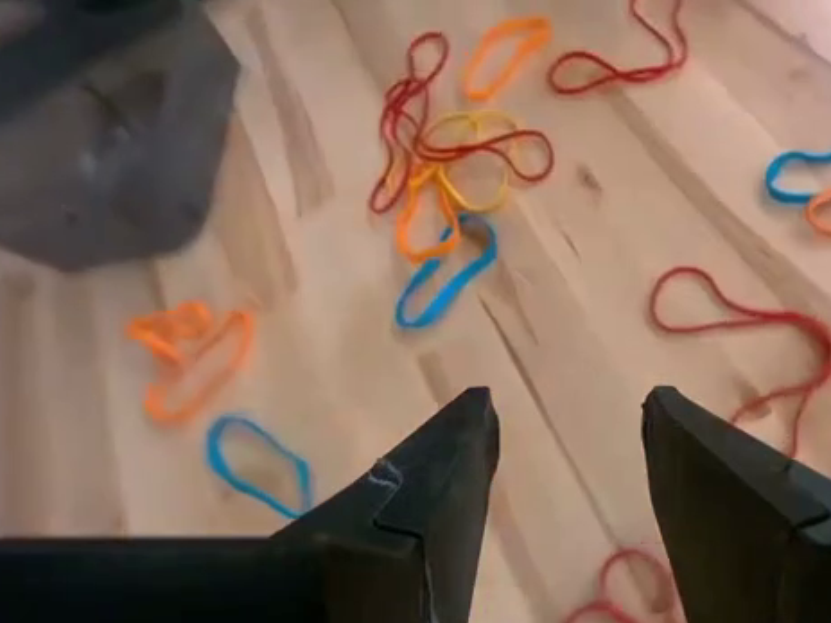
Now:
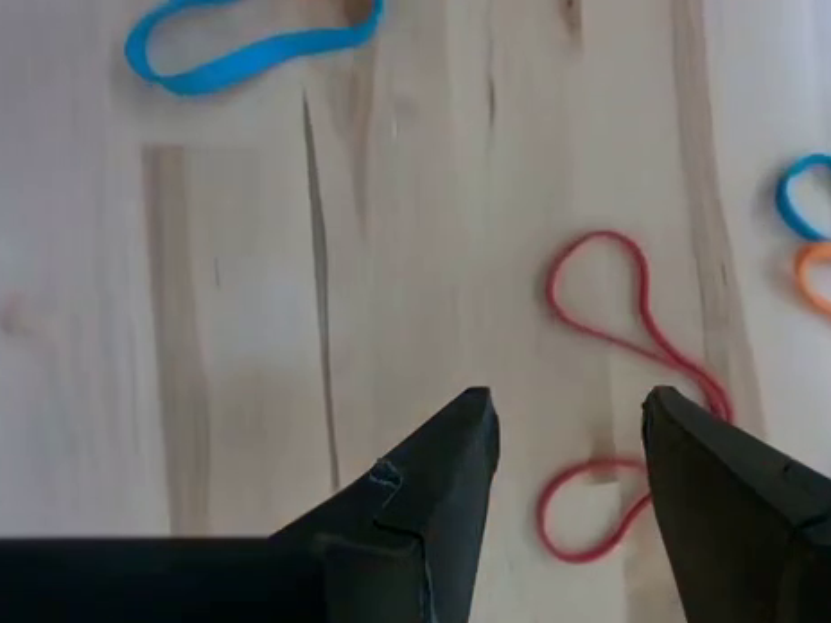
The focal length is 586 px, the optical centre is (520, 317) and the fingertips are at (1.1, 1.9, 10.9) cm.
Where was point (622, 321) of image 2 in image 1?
[713, 313]
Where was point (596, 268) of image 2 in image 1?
[677, 293]
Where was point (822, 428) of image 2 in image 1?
out of view
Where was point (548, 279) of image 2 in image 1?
[652, 315]
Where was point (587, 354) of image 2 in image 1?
[702, 343]
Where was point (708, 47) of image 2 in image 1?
[674, 147]
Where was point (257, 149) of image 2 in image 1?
[468, 334]
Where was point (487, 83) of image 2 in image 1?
[563, 236]
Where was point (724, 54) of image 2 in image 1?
[686, 145]
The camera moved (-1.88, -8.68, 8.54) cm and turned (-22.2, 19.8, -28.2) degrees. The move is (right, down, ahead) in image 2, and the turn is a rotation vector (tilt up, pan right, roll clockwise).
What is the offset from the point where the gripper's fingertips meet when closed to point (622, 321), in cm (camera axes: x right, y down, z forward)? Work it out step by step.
Match in image 1: (713, 313)
Lens distortion: small
Corrected for the turn = (713, 313) rotated by (22.2, -19.8, 28.2) degrees = (549, 133)
Disparity in y = 133 − 321 = -188 px
Pixels from centre = 133 − 317 = -184 px
Depth = (focal length × move down − pixels from centre × move ahead) ÷ disparity = (586 × (-8.68) − (-184) × 8.54) ÷ (-188) = (-5086.48 − (-1571.36)) ÷ (-188) = -3515.12 ÷ (-188) = 18.7 cm
Right of the camera = (x − centre x) × depth ÷ focal length = (622 − 520) × 18.7 ÷ 586 = 3.3 cm
Down from the camera = (y − centre y) × depth ÷ focal length = (321 − 317) × 18.7 ÷ 586 = 0.1 cm
From the fingertips = (right, down, depth) − fingertips = (3.3, 0.1, 18.7) − (1.1, 1.9, 10.9) = (2.2, -1.8, 7.8) cm
If I closed now, would that point be between the fingertips? no
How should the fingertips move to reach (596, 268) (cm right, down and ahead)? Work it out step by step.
Match in image 1: (677, 293)
Lens distortion: small
Corrected for the turn = (677, 293) rotated by (22.2, -19.8, 28.2) degrees = (530, 96)
Disparity in y = 96 − 268 = -172 px
Pixels from centre = 96 − 317 = -221 px
Depth = (focal length × move down − pixels from centre × move ahead) ÷ disparity = (586 × (-8.68) − (-221) × 8.54) ÷ (-172) = (-5086.48 − (-1887.34)) ÷ (-172) = -3199.14 ÷ (-172) = 18.6 cm
Right of the camera = (x − centre x) × depth ÷ focal length = (596 − 520) × 18.6 ÷ 586 = 2.4 cm
Down from the camera = (y − centre y) × depth ÷ focal length = (268 − 317) × 18.6 ÷ 586 = -1.6 cm
From the fingertips = (right, down, depth) − fingertips = (2.4, -1.6, 18.6) − (1.1, 1.9, 10.9) = (1.3, -3.5, 7.7) cm
If I closed now, would that point be between the fingertips? no
